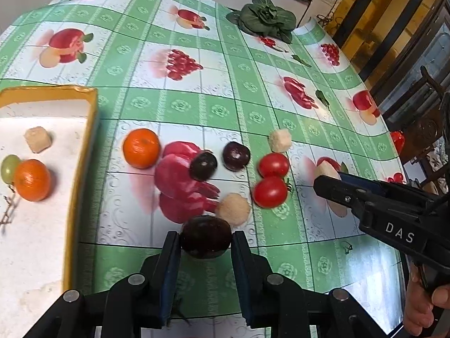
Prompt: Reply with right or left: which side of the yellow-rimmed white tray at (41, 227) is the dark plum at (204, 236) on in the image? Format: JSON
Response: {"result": "right"}

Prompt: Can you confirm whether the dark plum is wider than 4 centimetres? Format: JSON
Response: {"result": false}

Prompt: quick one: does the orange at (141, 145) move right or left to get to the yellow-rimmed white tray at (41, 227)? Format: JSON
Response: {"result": "left"}

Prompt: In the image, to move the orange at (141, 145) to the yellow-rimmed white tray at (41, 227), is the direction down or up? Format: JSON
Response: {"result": "down"}

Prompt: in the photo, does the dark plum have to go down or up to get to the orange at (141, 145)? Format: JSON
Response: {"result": "up"}

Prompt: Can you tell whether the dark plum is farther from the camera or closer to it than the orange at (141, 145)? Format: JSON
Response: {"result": "closer"}

